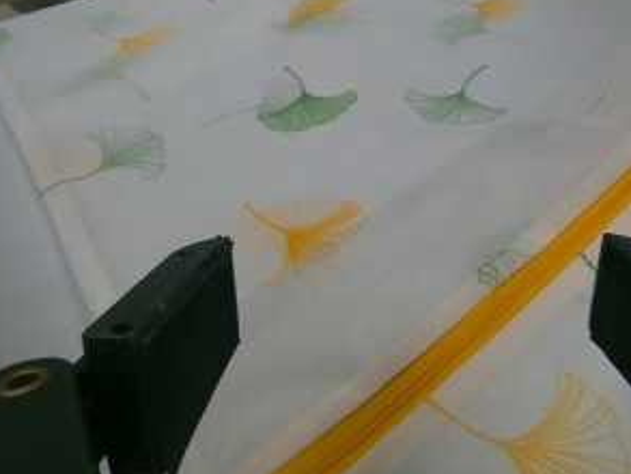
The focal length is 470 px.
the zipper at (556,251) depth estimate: 175 mm
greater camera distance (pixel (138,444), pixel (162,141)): pixel (162,141)
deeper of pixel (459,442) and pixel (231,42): pixel (231,42)
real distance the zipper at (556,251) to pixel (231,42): 248 mm
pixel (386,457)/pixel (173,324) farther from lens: pixel (386,457)
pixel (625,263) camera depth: 79 mm
